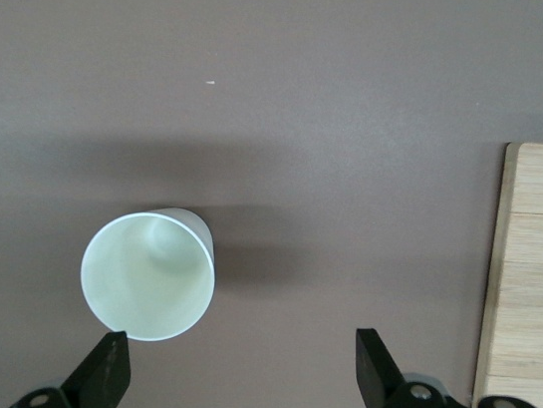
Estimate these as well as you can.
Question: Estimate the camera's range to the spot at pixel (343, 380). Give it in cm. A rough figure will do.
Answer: ~32 centimetres.

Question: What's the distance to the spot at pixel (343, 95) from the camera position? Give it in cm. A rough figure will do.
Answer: ~28 centimetres.

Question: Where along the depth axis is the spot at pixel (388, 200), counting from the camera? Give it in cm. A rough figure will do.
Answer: ~30 centimetres.

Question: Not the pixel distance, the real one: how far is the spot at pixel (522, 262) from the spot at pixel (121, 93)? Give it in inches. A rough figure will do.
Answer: ~13 inches.

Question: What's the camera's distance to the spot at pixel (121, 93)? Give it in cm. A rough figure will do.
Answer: ~28 centimetres.

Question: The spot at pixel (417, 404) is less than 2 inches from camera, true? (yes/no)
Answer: No.

